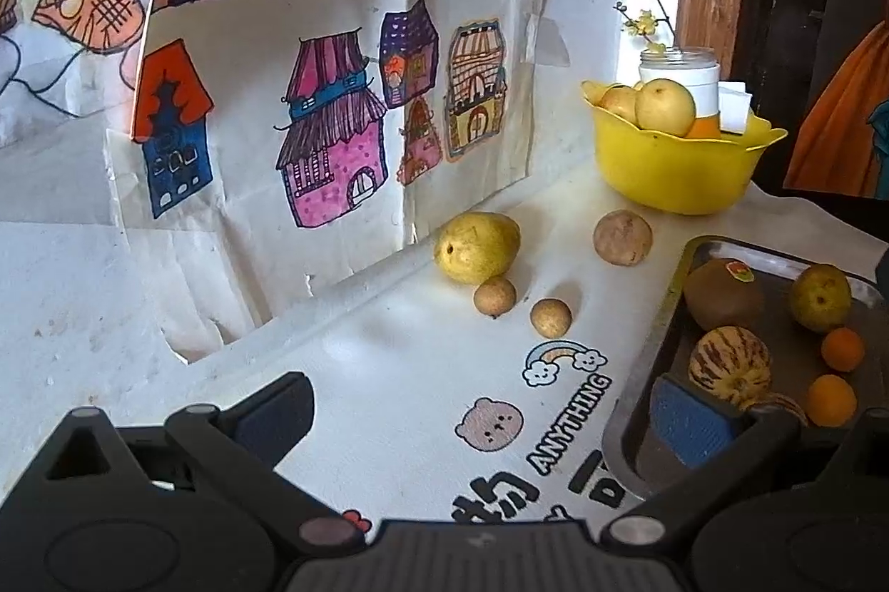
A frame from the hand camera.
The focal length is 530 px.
**If I put my fingers on the right side of the yellow fruit at pixel (479, 245), from the camera's view, are they between the yellow fruit at pixel (479, 245) and the brown kiwi?**
Yes

**Someone told to hand over the left one of the brown kiwi and the yellow fruit at pixel (479, 245), as seen in this photo, gives the brown kiwi. Was that wrong?**
Yes

